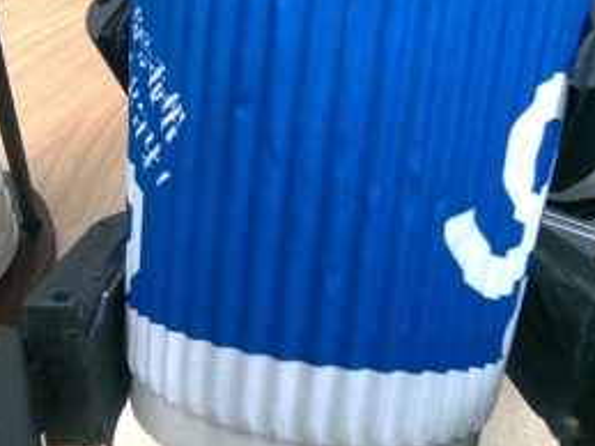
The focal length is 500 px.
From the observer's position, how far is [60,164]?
25.3 centimetres

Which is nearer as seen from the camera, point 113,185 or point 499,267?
point 499,267

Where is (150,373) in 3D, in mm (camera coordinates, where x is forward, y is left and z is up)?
(67, 20, -21)

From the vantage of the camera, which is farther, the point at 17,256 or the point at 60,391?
the point at 17,256

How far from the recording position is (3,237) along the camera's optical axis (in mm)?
184

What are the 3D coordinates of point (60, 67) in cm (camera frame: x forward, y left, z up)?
(31.1, 15.5, 10.1)

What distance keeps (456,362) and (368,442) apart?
15mm

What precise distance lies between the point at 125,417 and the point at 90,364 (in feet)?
0.41

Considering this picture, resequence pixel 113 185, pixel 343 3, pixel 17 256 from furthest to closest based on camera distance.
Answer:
1. pixel 113 185
2. pixel 17 256
3. pixel 343 3

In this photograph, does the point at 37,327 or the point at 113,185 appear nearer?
the point at 37,327

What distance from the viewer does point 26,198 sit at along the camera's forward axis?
7.62 inches

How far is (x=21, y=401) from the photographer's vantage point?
0.05 metres

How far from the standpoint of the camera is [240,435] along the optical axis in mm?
63

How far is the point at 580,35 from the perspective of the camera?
0.06 m

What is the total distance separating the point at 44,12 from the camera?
354 millimetres

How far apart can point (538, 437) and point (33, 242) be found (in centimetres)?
21.9

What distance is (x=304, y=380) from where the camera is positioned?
2.37 inches

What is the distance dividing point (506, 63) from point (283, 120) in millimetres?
25

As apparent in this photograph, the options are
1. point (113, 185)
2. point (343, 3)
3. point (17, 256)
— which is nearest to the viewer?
point (343, 3)

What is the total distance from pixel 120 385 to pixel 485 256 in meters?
0.06

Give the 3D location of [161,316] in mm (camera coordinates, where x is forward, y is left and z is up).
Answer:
(64, 18, -12)

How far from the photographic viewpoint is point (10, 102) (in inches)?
6.43
